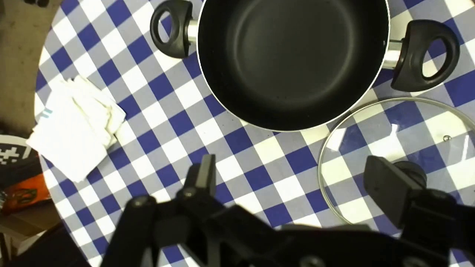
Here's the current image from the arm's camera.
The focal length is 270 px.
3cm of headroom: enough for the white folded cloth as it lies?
no
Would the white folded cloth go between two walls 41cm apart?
yes
